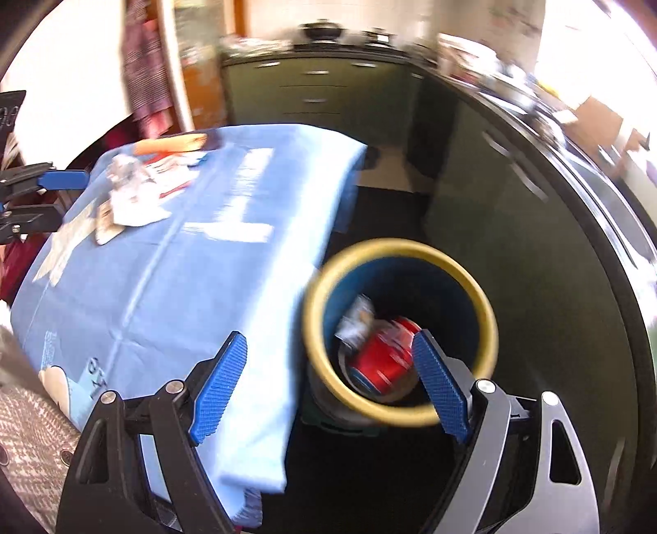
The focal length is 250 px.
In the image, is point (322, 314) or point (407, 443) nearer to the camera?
point (322, 314)

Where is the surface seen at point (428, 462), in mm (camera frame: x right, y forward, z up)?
(351, 632, -654)

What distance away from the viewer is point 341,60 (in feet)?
4.017

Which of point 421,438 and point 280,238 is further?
point 421,438

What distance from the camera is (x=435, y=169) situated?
1.014 meters

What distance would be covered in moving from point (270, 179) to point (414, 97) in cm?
140.4

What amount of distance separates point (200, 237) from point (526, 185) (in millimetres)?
618

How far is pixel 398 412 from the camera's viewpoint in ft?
0.703

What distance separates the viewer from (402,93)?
1359mm

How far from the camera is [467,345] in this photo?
0.284 m

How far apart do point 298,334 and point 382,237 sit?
3.312ft

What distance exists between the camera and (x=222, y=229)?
29.0cm

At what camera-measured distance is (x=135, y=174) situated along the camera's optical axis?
0.294 m

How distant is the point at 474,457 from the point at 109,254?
425 mm

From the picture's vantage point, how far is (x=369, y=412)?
21.5 cm

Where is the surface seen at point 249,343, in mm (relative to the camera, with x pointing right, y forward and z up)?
(-68, 213, -64)

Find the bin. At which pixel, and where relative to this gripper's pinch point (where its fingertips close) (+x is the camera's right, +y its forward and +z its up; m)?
[486,316], offset (0.202, 0.143, -0.021)

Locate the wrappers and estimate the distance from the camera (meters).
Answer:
(136, 192), 0.297 meters

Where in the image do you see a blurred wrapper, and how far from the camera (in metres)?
(354,321), 0.384 metres

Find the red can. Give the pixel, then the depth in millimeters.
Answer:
[381,357], 330 millimeters

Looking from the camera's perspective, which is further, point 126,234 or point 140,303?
point 126,234
